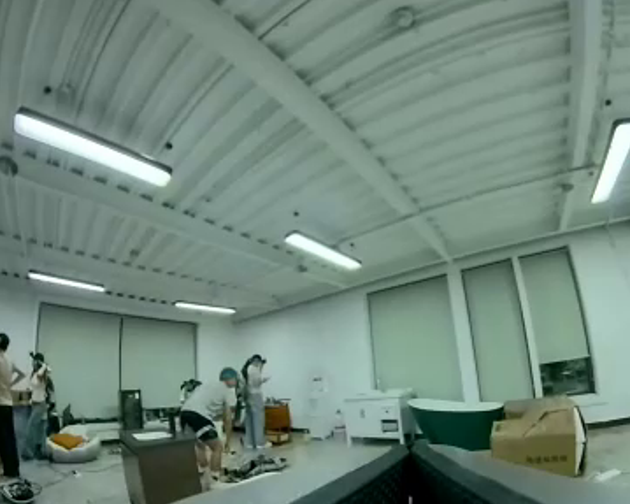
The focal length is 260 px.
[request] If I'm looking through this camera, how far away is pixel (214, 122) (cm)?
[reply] Roughly 193.5 cm.
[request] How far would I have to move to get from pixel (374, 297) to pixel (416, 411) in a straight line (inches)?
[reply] Roughly 84.8 in.
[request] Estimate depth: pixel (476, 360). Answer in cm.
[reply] Roughly 304.6 cm.
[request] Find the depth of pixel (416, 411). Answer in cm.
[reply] Roughly 267.0 cm.
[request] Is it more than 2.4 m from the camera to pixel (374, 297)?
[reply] Yes.
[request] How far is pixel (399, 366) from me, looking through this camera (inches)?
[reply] Roughly 148.6 in.
